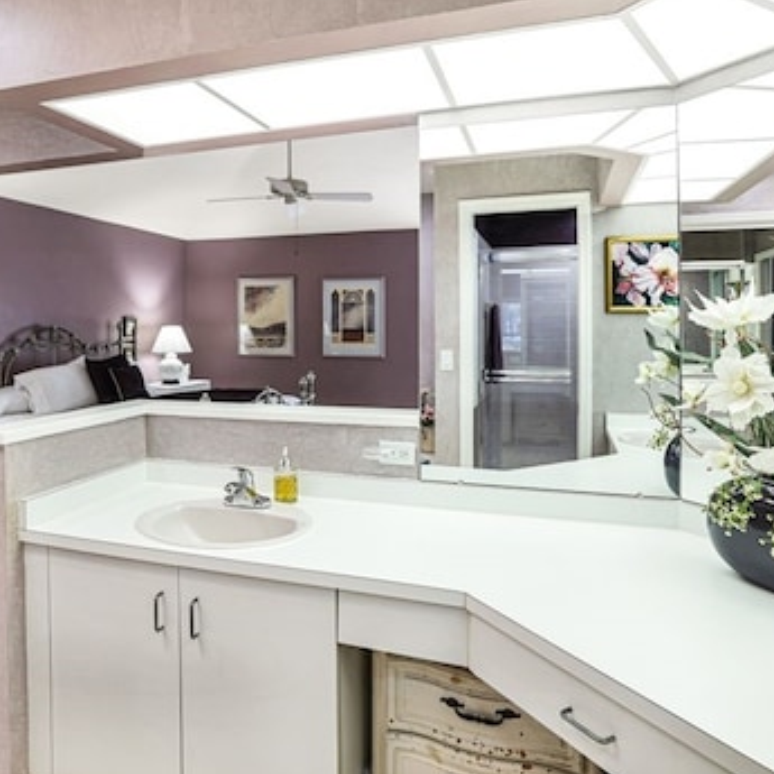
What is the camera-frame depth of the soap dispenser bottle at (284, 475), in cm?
190.8
